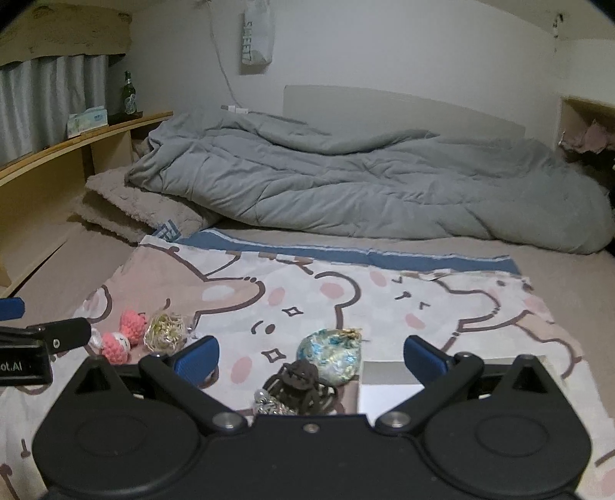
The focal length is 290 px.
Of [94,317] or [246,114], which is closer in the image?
[94,317]

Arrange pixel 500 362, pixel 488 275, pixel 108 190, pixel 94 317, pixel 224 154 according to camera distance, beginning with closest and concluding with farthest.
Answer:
pixel 500 362 < pixel 94 317 < pixel 488 275 < pixel 108 190 < pixel 224 154

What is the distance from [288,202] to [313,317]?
0.39 meters

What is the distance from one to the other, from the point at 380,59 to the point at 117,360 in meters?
1.35

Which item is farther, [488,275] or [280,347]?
[488,275]

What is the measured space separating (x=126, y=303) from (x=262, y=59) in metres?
1.05

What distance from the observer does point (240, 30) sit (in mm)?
920

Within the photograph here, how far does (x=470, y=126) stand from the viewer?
1044 mm

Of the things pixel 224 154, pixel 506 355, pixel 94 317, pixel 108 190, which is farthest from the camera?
pixel 224 154

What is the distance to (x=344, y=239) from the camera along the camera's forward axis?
2.492ft

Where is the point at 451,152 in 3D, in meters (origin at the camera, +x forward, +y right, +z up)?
(0.938, 0.525, 0.439)

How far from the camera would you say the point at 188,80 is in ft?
3.46

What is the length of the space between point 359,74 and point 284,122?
0.40 m

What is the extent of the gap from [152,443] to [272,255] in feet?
1.95

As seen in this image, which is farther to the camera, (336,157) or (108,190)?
(336,157)

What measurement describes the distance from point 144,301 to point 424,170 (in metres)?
0.91

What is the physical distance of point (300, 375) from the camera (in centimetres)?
34.0

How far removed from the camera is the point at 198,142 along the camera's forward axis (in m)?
0.75

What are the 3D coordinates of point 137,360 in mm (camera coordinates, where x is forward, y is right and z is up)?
(384, -288, -152)

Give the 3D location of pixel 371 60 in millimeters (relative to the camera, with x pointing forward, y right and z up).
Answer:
(979, 247, 887)

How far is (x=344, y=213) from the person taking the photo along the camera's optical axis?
30.43 inches

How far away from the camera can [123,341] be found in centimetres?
36.3

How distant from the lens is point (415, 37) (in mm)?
890
